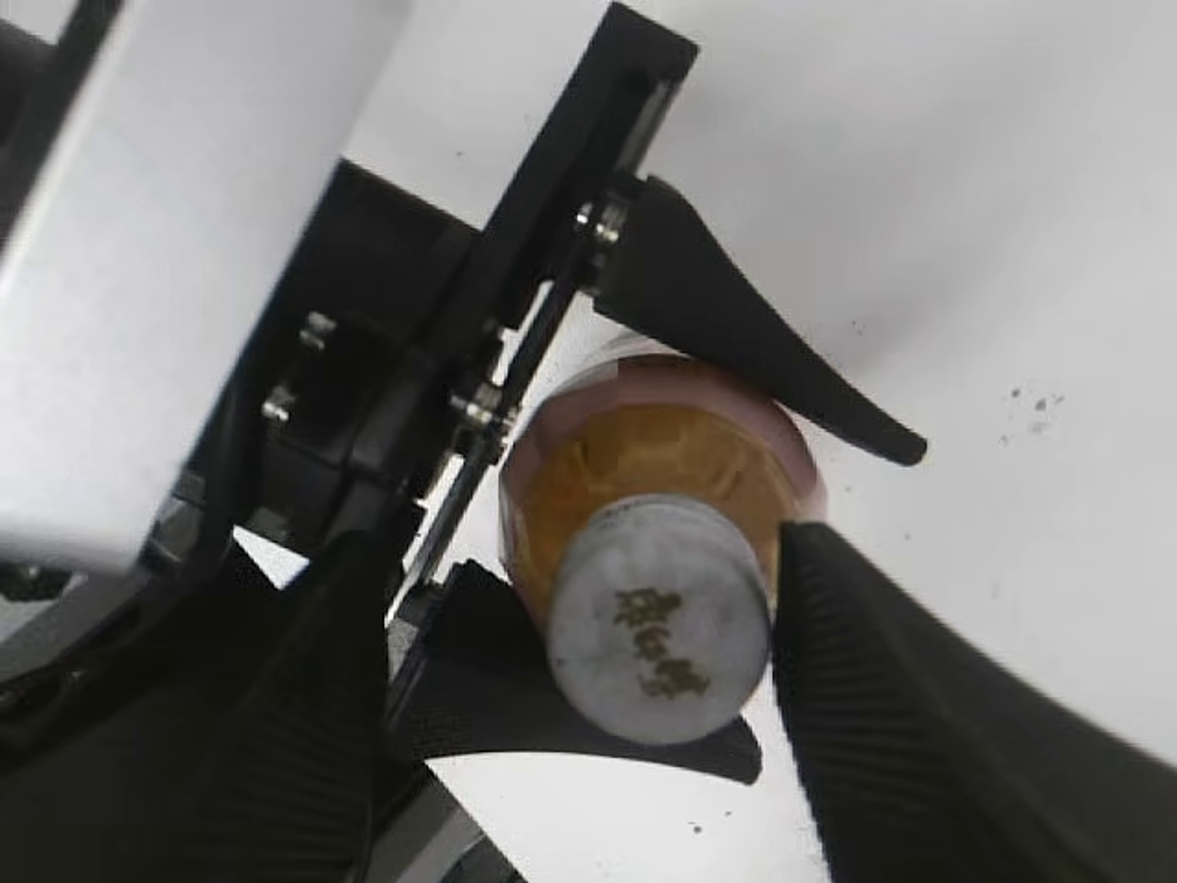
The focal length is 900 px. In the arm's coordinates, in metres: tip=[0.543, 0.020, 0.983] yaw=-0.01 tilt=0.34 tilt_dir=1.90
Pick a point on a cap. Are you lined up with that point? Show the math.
Cap: at (657, 620)
Spot straight below the gripper: (584, 597)
Error right in the image ≈ 0.010 m
Error up in the image ≈ 0.000 m
Image right, in the arm's axes = (cos(yaw), sin(yaw)) = (cos(-0.01), sin(-0.01)) = (1.000, -0.010)
Image up, in the arm's axes = (-sin(yaw), cos(yaw)) = (0.010, 1.000)
Move = error right * image right + error up * image up = 0.010 * (1.000, -0.010) + 0.000 * (0.010, 1.000) = (0.010, 0.000) m
Goal = tip + move = (0.543, 0.020) + (0.010, 0.000) = (0.553, 0.020) m
Distance to move = sqrt(0.010^2 + 0.000^2) = 0.010 m
Lined up (within 0.02 m)? 0.010 < 0.02, so yes
